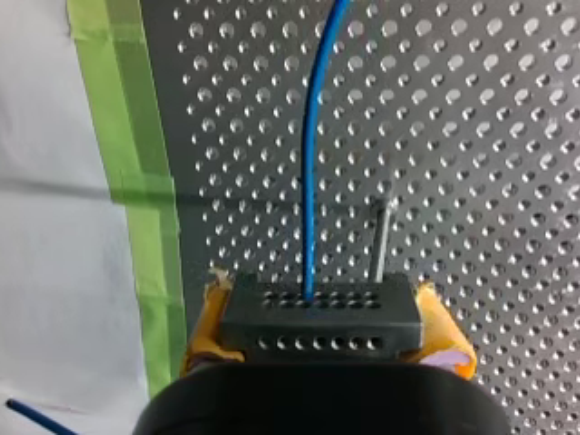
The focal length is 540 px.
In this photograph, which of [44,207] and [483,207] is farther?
[44,207]

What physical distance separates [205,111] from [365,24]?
11.8 centimetres

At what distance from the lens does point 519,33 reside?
309mm

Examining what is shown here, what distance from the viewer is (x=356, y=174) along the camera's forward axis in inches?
14.41

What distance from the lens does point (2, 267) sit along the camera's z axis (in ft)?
1.575

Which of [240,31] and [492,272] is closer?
[240,31]

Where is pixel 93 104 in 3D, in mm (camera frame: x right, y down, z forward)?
(-135, -78, 385)

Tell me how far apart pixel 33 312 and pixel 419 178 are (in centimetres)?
36.0

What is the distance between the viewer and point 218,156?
1.252 feet

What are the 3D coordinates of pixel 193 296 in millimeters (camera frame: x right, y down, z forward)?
(-78, 63, 440)

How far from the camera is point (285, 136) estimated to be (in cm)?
36.5

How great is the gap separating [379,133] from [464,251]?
103mm

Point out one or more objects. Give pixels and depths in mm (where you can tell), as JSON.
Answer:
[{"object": "black connector block", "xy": [325, 330], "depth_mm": 106}, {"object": "cable", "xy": [310, 136]}]

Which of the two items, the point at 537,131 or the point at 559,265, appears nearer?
the point at 537,131

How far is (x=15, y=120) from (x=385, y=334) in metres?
0.380

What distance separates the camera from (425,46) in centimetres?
32.2

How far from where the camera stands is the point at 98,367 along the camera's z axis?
1.656 ft

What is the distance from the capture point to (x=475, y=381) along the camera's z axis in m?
0.419
